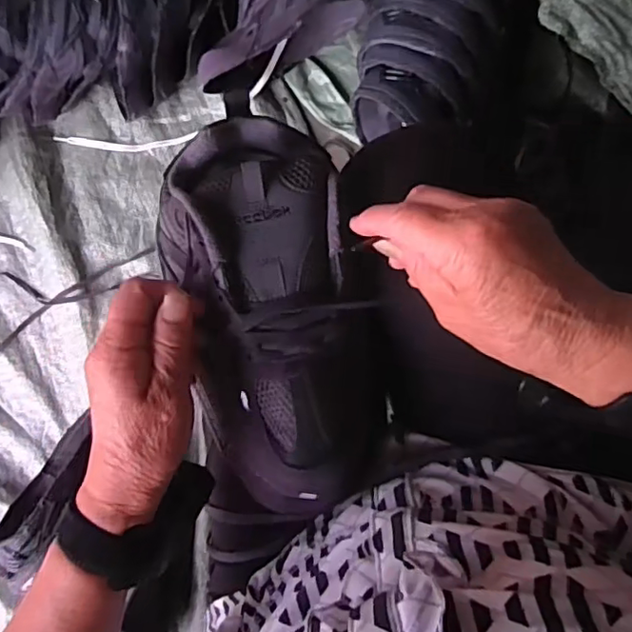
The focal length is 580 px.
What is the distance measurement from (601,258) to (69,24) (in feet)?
2.288

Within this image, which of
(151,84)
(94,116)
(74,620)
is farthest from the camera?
(94,116)

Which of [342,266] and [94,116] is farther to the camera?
[94,116]

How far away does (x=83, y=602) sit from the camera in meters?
0.312

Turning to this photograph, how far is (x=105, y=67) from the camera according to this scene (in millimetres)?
683

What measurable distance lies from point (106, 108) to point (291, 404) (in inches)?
24.88

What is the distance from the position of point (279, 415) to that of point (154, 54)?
0.544m

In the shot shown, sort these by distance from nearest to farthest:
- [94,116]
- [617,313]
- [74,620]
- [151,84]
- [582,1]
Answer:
[617,313] < [74,620] < [582,1] < [151,84] < [94,116]

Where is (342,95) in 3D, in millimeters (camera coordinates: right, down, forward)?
(34, -295, 757)

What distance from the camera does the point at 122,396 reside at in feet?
1.012

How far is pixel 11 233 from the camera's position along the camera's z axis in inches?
32.33

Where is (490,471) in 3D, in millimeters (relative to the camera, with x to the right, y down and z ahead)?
(109, 97, 374)

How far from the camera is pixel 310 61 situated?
76.2 centimetres

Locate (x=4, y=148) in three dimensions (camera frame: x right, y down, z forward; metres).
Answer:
(-0.446, -0.240, 0.801)

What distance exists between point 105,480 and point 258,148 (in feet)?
0.716

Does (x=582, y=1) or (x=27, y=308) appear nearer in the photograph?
(x=582, y=1)

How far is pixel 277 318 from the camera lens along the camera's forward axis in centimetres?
34.1

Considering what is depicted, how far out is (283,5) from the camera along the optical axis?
0.604 meters

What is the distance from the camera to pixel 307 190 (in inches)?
13.24

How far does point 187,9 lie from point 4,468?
0.680 meters

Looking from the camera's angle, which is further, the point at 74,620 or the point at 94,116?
the point at 94,116

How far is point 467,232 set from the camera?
256mm

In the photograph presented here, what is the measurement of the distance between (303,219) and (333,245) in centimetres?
2.3
